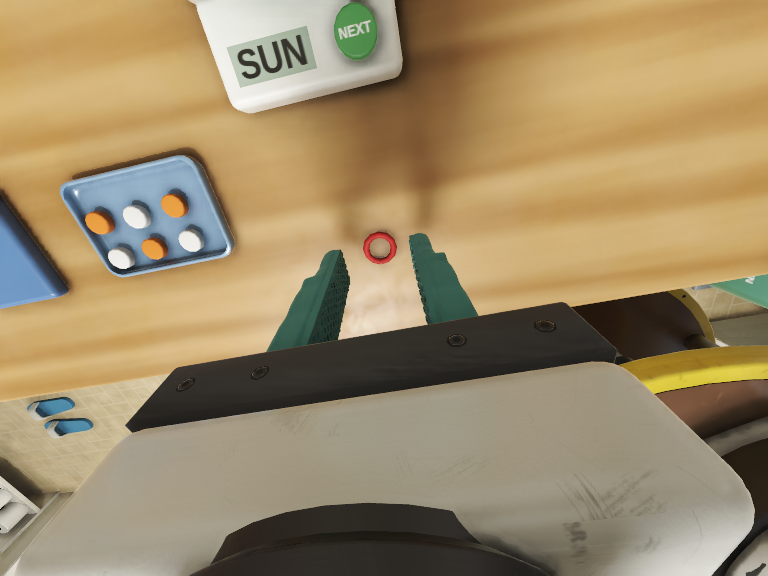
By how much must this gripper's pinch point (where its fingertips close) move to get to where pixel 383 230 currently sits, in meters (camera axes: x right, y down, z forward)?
(0.003, -0.024, 0.026)

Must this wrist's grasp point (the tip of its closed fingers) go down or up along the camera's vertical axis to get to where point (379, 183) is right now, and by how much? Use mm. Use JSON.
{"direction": "up", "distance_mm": 54}

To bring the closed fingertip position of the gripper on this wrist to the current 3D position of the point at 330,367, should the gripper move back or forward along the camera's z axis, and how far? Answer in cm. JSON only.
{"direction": "back", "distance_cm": 11.6}

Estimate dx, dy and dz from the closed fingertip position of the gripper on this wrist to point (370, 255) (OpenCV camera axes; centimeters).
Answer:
(-0.7, -0.6, 3.0)

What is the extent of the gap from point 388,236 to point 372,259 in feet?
0.070

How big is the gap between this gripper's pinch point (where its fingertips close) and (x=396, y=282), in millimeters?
48

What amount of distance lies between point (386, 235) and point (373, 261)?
0.073 feet

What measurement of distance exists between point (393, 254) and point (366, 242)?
0.073 ft

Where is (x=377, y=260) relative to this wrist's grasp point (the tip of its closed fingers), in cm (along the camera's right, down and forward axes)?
(-0.1, -0.2, 3.1)

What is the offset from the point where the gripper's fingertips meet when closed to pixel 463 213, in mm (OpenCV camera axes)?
(61, -35, 20)

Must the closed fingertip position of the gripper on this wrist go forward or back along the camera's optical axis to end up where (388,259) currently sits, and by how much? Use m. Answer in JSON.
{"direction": "forward", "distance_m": 0.030}

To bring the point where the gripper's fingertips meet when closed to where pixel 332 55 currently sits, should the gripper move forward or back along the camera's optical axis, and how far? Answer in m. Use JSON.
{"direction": "back", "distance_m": 0.035}

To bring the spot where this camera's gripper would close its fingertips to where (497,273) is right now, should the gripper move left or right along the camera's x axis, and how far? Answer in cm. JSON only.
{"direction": "right", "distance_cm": 9.3}

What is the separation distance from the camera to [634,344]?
0.477 metres

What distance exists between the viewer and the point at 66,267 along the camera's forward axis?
0.224 m

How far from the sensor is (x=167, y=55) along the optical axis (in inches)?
6.60

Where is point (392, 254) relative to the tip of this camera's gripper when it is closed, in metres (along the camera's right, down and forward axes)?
(0.010, -0.006, 0.028)

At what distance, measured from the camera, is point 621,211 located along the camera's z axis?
20.4cm

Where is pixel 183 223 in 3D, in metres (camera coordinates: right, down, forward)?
(-0.146, -0.047, 0.206)

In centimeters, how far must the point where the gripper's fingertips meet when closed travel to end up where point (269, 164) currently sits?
9.9
